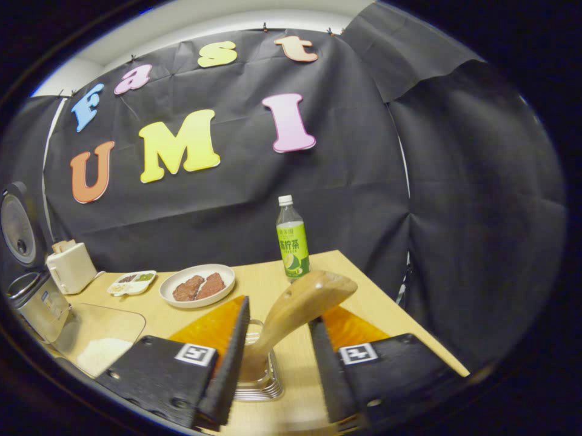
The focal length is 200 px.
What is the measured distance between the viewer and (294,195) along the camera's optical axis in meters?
0.744

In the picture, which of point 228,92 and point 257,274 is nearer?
point 257,274

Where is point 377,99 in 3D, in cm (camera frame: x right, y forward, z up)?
(42.0, 67.9, 63.1)

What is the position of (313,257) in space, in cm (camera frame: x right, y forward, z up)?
(6.9, 58.4, -13.6)

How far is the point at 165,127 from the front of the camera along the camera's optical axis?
2.041 ft

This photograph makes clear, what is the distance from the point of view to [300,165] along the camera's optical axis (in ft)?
2.386

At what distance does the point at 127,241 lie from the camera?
602 millimetres

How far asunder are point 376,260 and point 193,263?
792mm

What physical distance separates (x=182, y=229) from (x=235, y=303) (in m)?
0.687

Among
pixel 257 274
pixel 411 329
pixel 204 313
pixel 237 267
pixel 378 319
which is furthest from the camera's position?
pixel 237 267

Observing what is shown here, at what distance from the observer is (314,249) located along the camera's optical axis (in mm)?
775

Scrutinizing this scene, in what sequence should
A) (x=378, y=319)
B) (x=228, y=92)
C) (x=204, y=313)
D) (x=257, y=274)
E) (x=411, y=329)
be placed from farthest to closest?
1. (x=228, y=92)
2. (x=257, y=274)
3. (x=204, y=313)
4. (x=378, y=319)
5. (x=411, y=329)

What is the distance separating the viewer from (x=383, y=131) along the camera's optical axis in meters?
0.707

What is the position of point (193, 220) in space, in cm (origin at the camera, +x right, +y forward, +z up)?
(-38.1, 69.7, -0.8)

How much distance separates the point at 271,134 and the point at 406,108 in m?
0.600

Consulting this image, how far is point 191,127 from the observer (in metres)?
0.657

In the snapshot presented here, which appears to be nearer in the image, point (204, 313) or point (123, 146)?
point (204, 313)

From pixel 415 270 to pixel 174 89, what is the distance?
4.912 ft

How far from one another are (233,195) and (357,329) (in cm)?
70.0

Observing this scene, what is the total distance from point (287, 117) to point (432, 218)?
747mm

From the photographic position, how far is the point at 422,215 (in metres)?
0.692

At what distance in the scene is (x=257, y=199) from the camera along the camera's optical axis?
2.394 ft

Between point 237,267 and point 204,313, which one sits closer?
point 204,313
